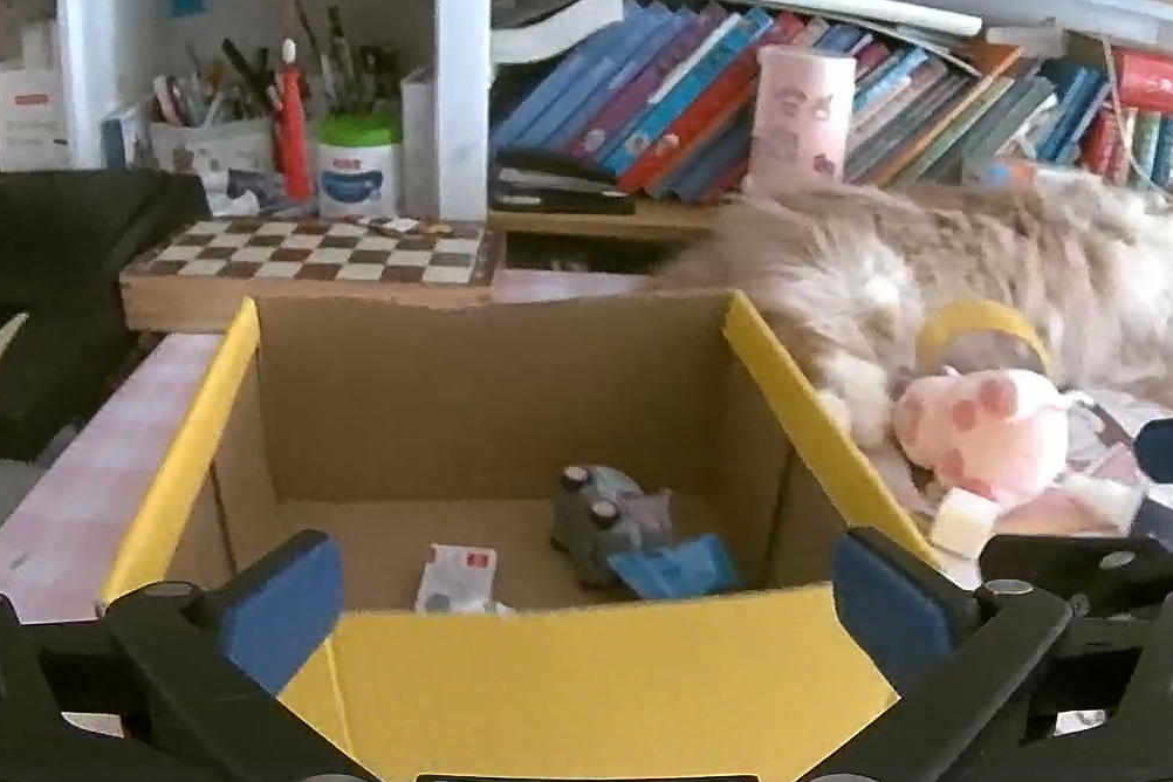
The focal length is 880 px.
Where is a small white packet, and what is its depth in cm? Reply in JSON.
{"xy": [460, 575], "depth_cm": 37.0}
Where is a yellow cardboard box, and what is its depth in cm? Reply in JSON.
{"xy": [389, 427], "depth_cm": 41.9}
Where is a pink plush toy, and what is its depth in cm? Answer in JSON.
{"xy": [987, 432], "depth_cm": 43.8}
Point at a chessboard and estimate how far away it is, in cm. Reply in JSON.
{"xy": [187, 285], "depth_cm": 58.9}
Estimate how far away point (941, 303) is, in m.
0.57
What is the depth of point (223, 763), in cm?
6.2
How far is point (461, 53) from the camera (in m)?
0.69
